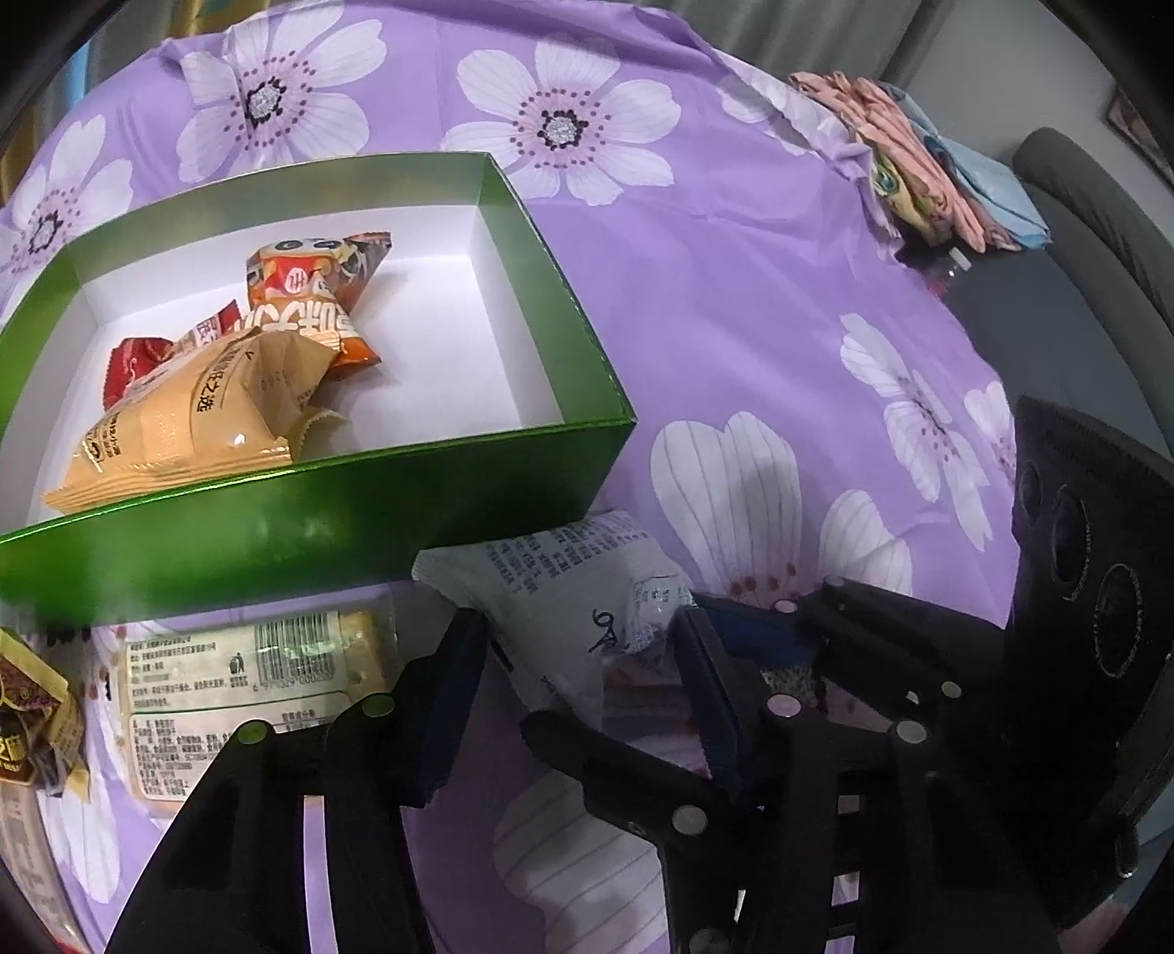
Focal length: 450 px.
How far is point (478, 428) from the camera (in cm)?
17.6
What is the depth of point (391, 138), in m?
0.286
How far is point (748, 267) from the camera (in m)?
0.320
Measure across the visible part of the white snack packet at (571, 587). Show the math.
True span ≈ 5.2 cm
Edge pixels: (501, 648), (640, 528)
Span in pixels = √((640 − 501)² + (648 − 528)²) = 184 px
